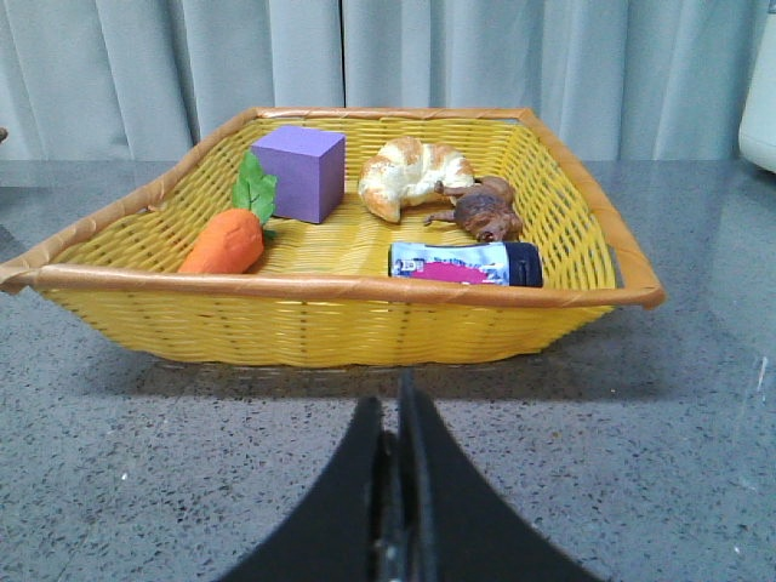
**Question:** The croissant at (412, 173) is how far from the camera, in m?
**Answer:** 0.497 m, roughly.

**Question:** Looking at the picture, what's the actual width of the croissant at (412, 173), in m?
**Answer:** Something like 0.062 m.

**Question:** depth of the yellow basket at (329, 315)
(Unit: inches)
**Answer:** Roughly 10.3 in.

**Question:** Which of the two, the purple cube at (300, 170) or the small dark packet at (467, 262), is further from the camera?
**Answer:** The purple cube is farther.

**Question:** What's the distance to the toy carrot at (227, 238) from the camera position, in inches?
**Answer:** That's 15.1 in.

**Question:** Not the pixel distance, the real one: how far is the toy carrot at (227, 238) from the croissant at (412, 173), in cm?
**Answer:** 17.9 cm or so.

